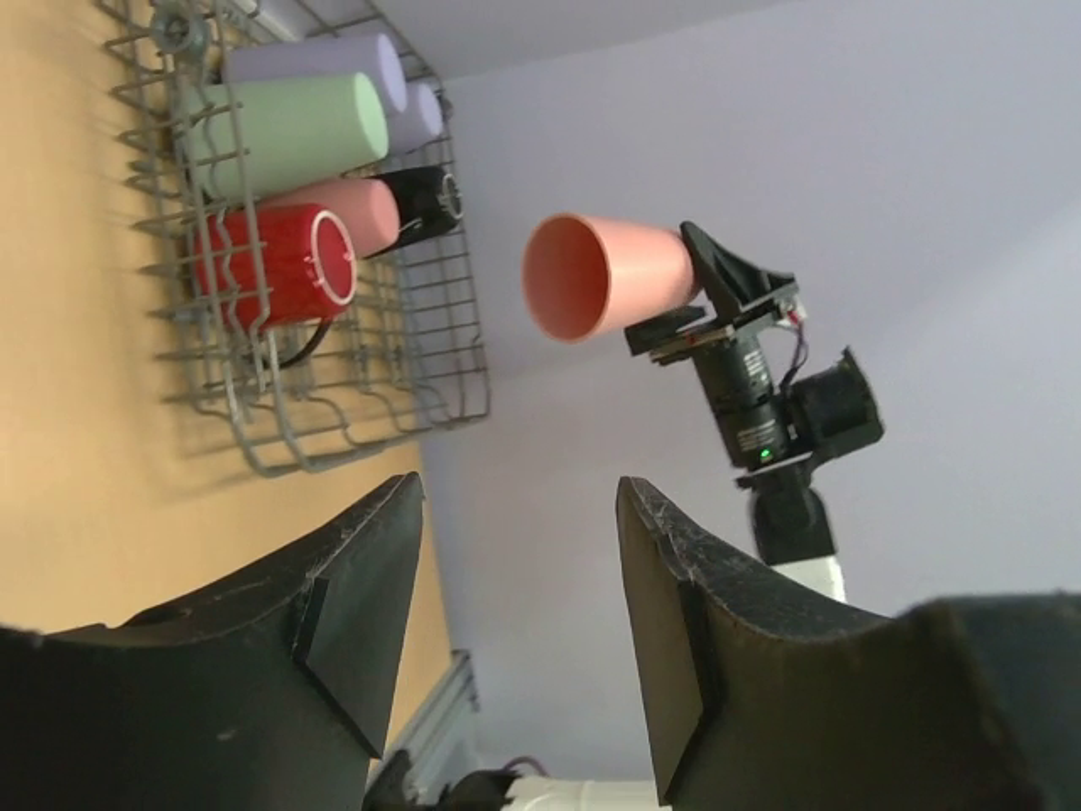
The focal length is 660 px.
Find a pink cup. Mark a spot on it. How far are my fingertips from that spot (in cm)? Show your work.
Where the fingertips would meet: at (519, 487), depth: about 14.9 cm
Pink cup: at (620, 254), depth: about 43.0 cm
Forward = object depth - fingertip depth = 43.0 - 14.9 = 28.1 cm
Right of the fingertips: about 5.5 cm
Down from the fingertips: about -12.1 cm
Distance = sqrt(forward^2 + right^2 + down^2) = sqrt(28.1^2 + 5.5^2 + (-12.1)^2) = 31.1 cm
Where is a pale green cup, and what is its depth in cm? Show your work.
Location: (313, 127)
Edges: (278, 80), (290, 187)
Apparent span = sqrt((290 - 278)^2 + (187 - 80)^2) = 108 px
True span: about 7.3 cm
Distance = focal length * true span / apparent span = 660 * 7.3 / 108 = 44.6 cm
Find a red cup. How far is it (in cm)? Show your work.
Location: (309, 271)
Edges: (269, 208), (282, 325)
Apparent span = sqrt((282 - 269)^2 + (325 - 208)^2) = 118 px
True span: about 8.3 cm
Distance = focal length * true span / apparent span = 660 * 8.3 / 118 = 46.4 cm
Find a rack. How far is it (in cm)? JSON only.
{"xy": [396, 372], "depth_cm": 79.0}
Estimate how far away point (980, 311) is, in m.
0.723
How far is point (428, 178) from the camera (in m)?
0.685
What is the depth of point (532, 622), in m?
0.875
